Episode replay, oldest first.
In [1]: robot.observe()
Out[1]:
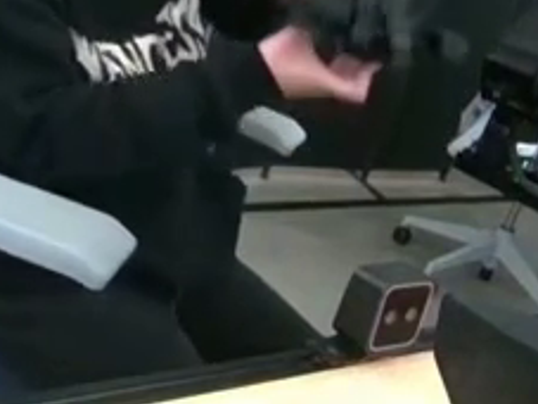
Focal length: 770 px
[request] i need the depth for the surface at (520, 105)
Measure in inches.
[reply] 36.1 inches
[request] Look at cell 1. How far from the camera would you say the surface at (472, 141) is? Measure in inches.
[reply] 38.0 inches
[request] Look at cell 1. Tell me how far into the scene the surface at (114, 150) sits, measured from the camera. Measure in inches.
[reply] 23.6 inches
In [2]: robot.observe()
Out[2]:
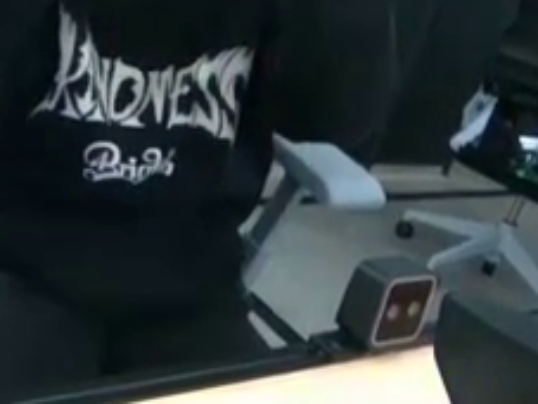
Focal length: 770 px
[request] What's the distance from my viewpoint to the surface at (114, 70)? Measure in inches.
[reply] 23.0 inches
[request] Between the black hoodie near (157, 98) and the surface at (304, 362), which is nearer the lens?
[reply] the surface at (304, 362)
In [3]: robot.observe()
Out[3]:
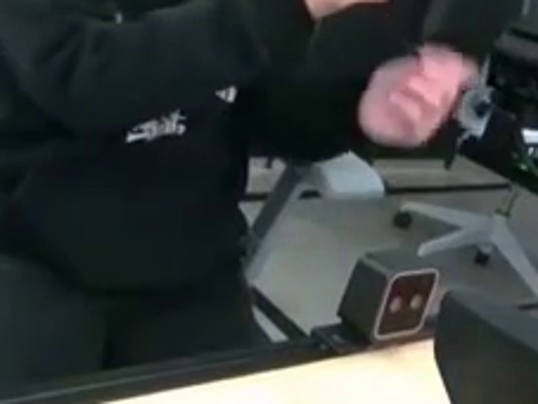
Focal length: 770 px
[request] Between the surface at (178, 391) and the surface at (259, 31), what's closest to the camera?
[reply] the surface at (178, 391)
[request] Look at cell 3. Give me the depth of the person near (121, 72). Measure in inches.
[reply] 22.4 inches
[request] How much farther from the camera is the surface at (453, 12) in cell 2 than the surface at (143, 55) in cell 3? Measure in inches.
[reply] 121.8 inches
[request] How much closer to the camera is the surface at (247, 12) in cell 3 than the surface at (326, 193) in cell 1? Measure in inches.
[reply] 112.7 inches
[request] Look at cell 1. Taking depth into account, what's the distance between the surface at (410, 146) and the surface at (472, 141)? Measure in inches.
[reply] 114.1 inches
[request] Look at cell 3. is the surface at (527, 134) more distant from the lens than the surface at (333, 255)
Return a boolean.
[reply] false
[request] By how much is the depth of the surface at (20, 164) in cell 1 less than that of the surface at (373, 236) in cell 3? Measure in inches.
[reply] 95.8 inches
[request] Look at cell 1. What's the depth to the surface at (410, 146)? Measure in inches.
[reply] 150.7 inches
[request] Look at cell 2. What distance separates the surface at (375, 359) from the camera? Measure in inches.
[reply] 19.7 inches
